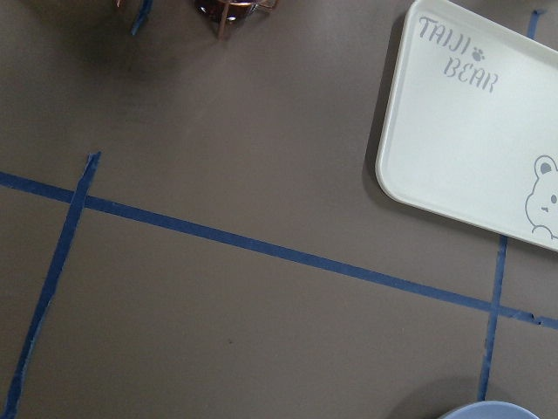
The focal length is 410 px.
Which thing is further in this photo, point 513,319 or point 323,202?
point 513,319

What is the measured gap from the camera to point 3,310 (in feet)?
0.979

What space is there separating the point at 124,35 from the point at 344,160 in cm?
22.1

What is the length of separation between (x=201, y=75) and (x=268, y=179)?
10.8 cm

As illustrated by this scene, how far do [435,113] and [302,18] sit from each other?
16.2 cm

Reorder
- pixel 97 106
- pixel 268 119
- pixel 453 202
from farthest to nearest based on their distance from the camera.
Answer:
pixel 453 202 > pixel 268 119 > pixel 97 106

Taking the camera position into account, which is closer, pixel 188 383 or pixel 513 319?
pixel 188 383

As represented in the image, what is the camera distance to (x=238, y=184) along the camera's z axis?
35.3cm

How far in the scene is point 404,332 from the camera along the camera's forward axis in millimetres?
379

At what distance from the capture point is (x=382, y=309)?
375mm

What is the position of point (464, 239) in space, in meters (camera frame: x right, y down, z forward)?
(0.185, 0.028, 0.406)

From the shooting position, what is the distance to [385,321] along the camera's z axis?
37.5 centimetres

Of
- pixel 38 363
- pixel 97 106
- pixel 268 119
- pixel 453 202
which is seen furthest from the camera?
pixel 453 202

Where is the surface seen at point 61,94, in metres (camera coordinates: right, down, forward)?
(-0.175, -0.094, 0.324)

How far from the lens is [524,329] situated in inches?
16.28

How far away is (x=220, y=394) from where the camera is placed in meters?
0.331

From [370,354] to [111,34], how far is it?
0.358 metres

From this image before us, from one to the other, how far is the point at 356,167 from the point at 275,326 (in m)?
0.163

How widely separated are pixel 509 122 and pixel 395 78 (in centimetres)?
14.0

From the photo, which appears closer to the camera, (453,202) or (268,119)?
(268,119)

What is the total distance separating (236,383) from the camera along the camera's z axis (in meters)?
0.335

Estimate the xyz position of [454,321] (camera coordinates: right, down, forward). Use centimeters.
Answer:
(17.0, 10.7, 39.4)

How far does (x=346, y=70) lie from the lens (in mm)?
392
